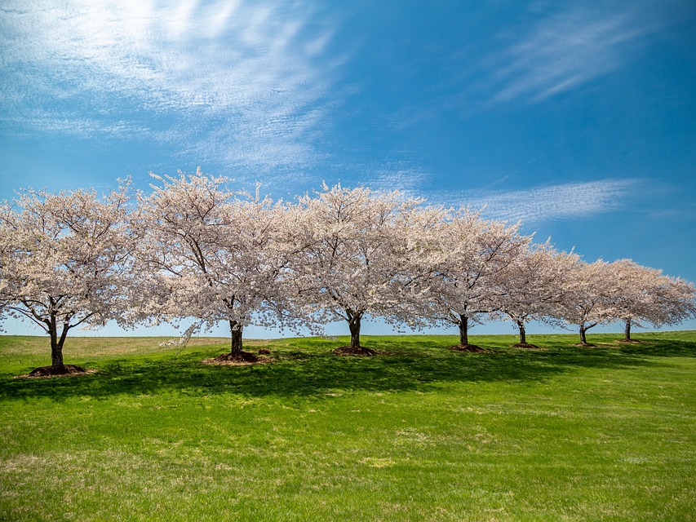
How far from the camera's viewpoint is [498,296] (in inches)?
1755

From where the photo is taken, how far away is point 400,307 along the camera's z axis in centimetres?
3572

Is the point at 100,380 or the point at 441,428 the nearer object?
the point at 441,428

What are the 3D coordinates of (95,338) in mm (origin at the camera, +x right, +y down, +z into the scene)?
(-30508, 9436, 52712)

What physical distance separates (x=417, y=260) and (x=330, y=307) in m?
8.39

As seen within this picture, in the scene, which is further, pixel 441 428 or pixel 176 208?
pixel 176 208

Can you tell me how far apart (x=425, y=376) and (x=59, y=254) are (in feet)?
82.1

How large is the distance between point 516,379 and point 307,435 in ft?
59.2

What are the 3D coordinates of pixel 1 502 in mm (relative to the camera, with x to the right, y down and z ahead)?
(-8199, 5716, 10417)

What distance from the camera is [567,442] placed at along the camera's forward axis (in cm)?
1658

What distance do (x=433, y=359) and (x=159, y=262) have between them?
77.1 ft

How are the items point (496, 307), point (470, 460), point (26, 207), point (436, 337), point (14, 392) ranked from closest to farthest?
point (470, 460) → point (14, 392) → point (26, 207) → point (496, 307) → point (436, 337)

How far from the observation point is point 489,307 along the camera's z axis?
1744 inches

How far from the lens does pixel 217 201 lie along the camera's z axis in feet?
106

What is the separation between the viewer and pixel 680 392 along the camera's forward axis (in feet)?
88.2

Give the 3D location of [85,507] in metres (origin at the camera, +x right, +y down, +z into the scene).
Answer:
(-6.14, 5.79, 10.22)

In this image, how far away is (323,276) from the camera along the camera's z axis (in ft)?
108

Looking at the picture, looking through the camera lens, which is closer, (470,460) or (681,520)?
(681,520)

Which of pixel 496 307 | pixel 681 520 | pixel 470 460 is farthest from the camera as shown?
pixel 496 307

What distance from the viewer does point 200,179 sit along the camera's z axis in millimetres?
31936

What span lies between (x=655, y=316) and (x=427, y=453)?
61.1 meters

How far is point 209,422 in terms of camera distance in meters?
18.3

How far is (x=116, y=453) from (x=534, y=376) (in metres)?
26.6
